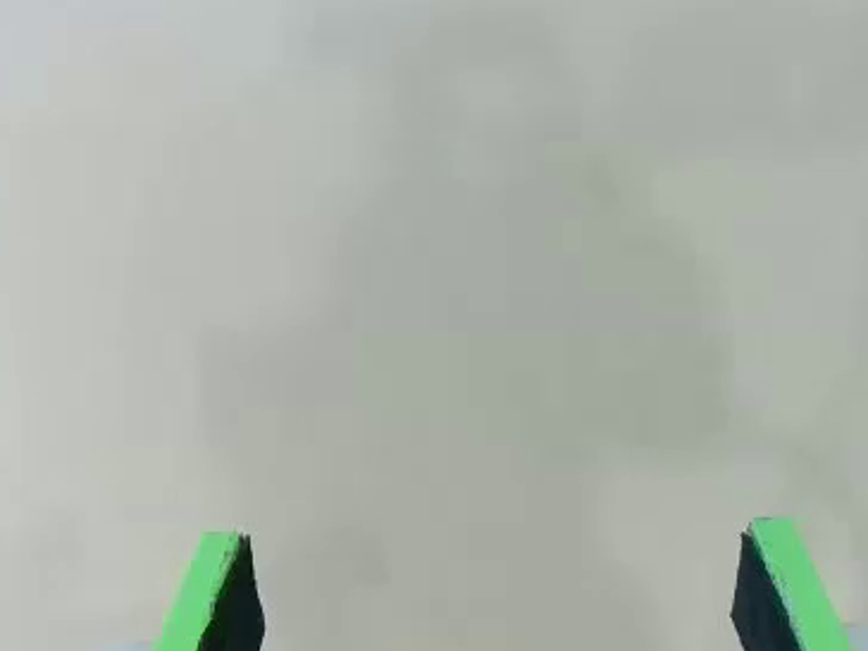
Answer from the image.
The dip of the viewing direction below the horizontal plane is 78°.
